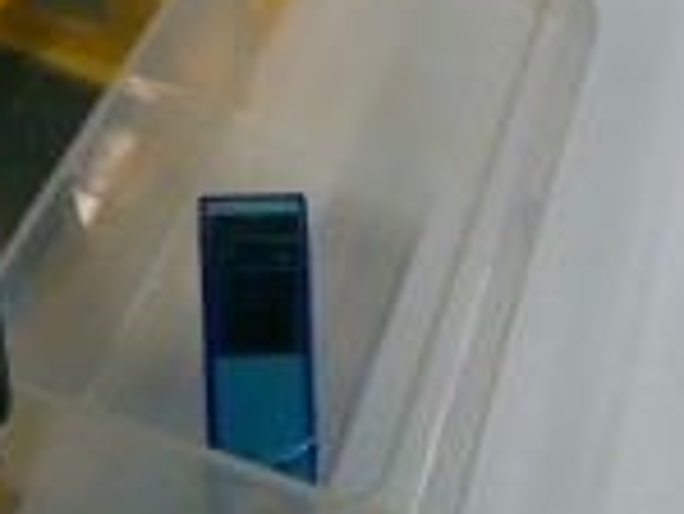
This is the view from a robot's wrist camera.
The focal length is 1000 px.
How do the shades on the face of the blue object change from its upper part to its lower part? The upper part is mostly very dark, and the lower part is a lighter blue.
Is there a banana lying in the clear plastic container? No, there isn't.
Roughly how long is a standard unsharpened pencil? A standard unsharpened pencil is about 19 centimetres (7.5 inches) long.
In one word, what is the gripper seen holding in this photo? Nothing
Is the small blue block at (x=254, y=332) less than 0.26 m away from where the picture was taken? Yes.
